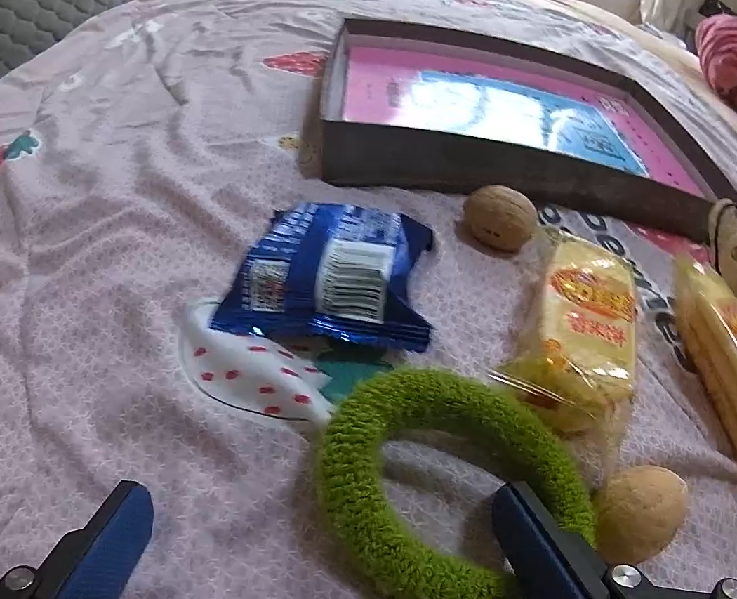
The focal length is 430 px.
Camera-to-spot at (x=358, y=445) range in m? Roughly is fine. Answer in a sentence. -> In this image, the depth of the spot at (x=358, y=445) is roughly 0.10 m.
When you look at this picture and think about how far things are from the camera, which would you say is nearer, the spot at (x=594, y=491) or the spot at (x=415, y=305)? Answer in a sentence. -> For the spot at (x=594, y=491) versus the spot at (x=415, y=305), closer to the camera is the spot at (x=594, y=491).
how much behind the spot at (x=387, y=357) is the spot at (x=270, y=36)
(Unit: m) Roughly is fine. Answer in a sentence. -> The depth offset of the spot at (x=270, y=36) relative to the spot at (x=387, y=357) is 0.23 m.
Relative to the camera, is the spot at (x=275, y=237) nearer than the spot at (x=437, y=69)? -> yes
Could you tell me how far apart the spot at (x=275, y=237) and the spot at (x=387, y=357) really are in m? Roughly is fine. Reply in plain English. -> Straight-line distance, the spot at (x=275, y=237) to the spot at (x=387, y=357): 0.06 m.
